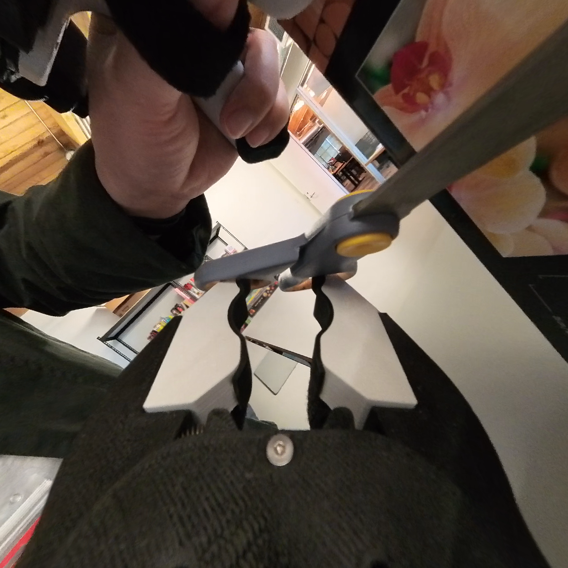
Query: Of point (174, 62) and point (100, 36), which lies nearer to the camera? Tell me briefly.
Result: That's point (174, 62).
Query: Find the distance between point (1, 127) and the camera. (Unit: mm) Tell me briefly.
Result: It's about 2191 millimeters away.
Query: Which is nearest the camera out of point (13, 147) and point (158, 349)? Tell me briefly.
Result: Point (158, 349), I think.
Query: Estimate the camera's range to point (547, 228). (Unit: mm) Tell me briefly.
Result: The camera is 78 millimeters from point (547, 228).
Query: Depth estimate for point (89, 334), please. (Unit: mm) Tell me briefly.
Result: Depth: 3704 millimeters.
